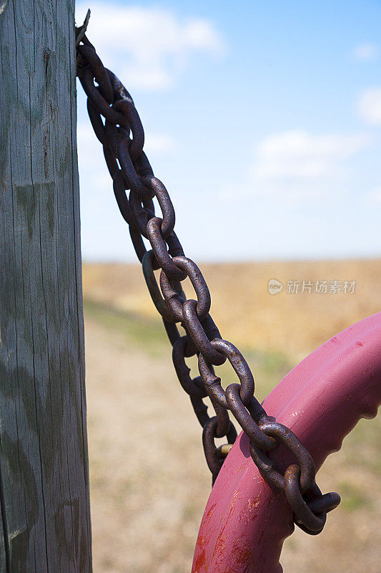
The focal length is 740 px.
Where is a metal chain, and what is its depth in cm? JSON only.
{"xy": [183, 309], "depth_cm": 44.2}
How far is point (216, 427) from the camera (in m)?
0.473
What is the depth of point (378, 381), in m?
0.490
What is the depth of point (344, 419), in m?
0.484
